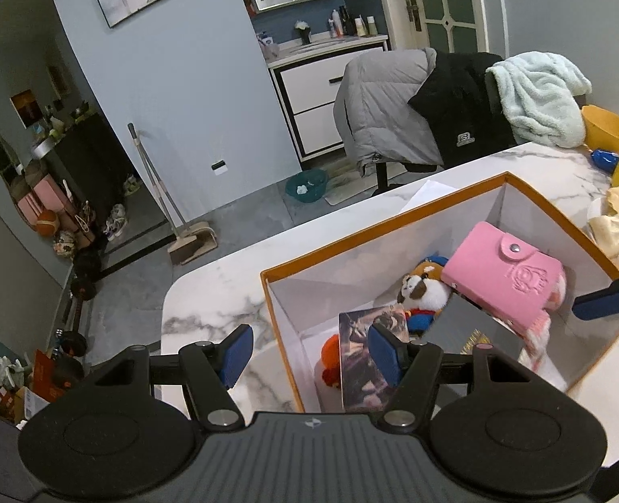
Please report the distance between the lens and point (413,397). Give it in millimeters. 67 millimeters
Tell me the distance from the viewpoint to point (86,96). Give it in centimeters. 203.8 centimeters
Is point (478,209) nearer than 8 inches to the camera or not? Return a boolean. false
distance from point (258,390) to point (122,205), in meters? 2.778 meters
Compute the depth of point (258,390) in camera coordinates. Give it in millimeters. 286 millimeters
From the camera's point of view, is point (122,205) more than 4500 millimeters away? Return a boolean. false
